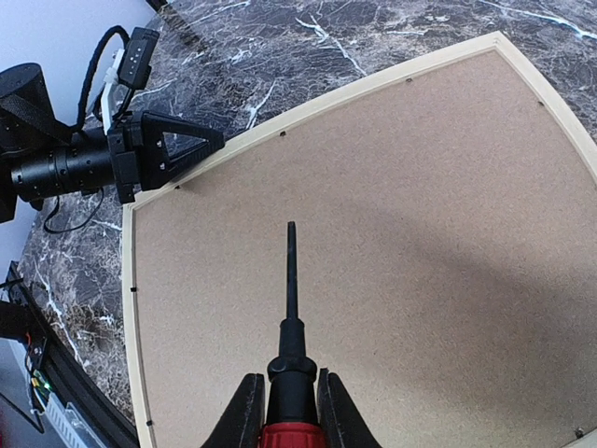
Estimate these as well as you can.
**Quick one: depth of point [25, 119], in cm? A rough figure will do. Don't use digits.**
Eighteen centimetres

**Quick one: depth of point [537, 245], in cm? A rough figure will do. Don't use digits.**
Seventeen centimetres

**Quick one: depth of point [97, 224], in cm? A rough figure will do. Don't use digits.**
Thirty-nine centimetres

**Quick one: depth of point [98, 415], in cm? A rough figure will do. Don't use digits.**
Twenty-eight centimetres

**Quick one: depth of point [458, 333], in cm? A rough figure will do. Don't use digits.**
Eighteen centimetres

